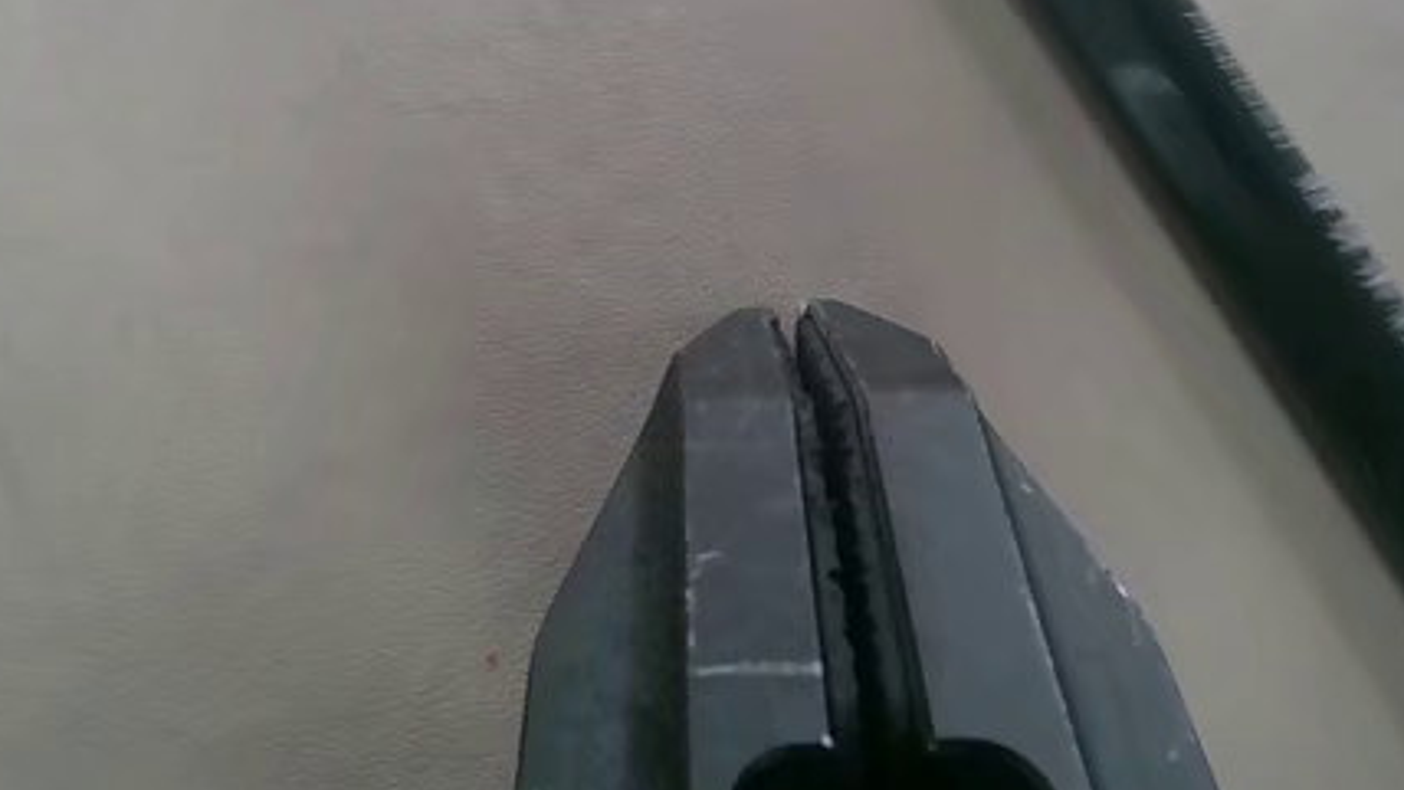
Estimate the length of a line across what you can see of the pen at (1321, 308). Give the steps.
Actual size ~ 1.2 cm
Endpoints: (1252, 355), (1383, 268)
Size in the image = sqrt((1383 - 1252)**2 + (355 - 268)**2) = 157 px
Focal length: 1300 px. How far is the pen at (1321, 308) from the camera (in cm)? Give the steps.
Distance from the camera = focal length * actual size / size in the image = 1300 * 1.2 / 157 = 9.9 cm
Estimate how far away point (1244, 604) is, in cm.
9.7
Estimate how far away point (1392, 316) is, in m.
0.098
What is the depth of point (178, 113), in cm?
11.2
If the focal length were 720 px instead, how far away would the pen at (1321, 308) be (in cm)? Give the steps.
Distance from the camera = focal length * actual size / size in the image = 720 * 1.2 / 157 = 5.5 cm
